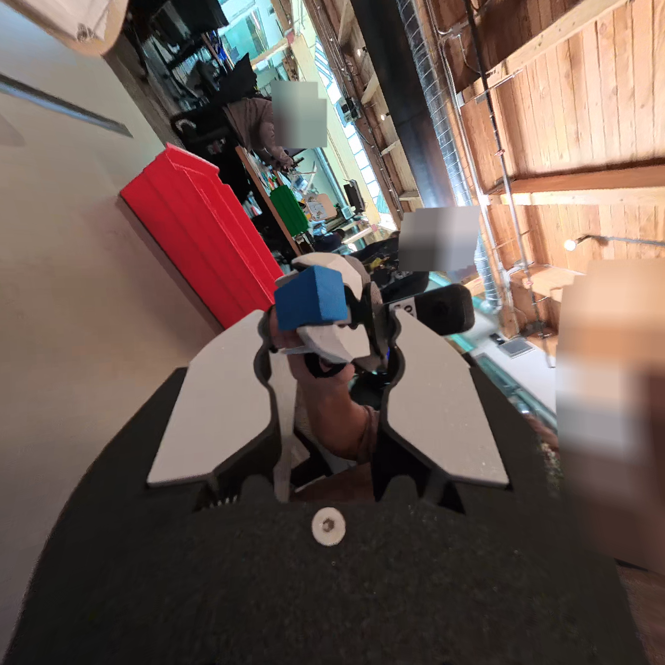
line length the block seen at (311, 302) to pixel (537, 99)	419cm
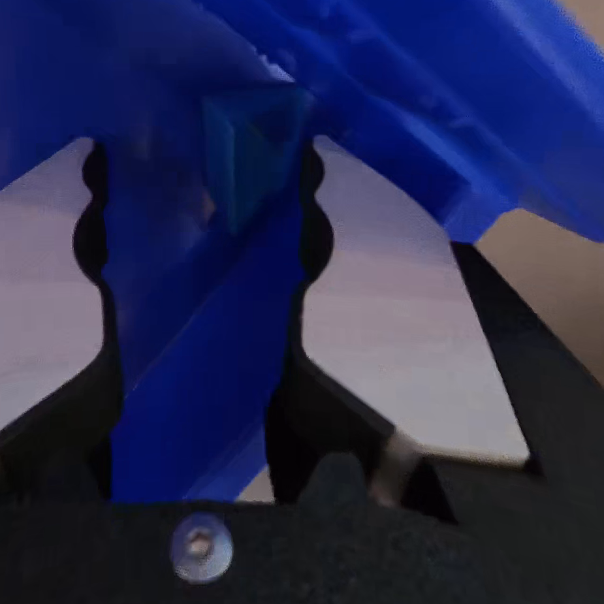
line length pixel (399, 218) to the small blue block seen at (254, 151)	5cm
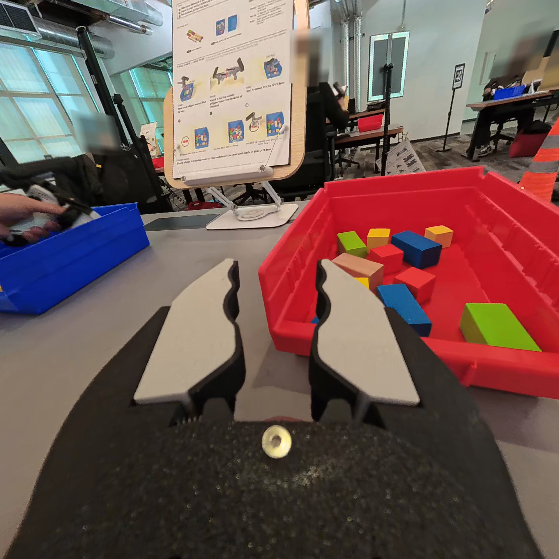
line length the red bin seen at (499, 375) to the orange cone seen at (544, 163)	186cm
